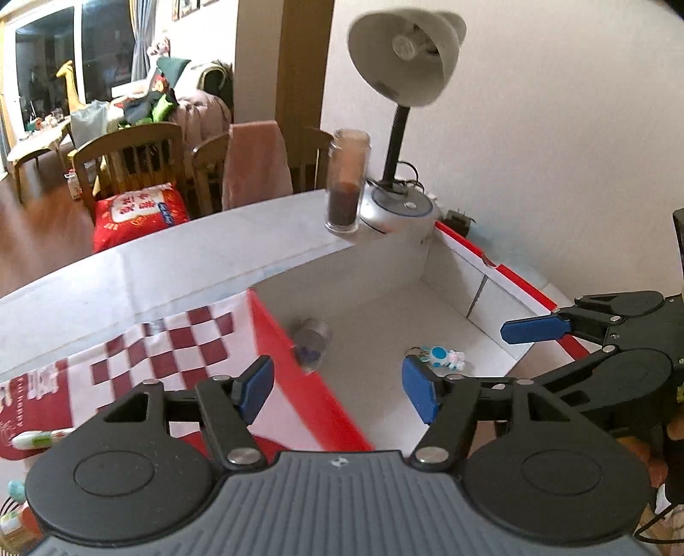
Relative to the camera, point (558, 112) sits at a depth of 0.43 m.
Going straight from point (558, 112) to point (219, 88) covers 1.81 m.
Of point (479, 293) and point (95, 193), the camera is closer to point (479, 293).
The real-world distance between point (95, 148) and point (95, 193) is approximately 0.83 m.
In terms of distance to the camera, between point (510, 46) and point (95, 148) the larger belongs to point (95, 148).
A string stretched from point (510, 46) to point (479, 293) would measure 0.52 m.
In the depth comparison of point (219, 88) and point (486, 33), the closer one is point (486, 33).
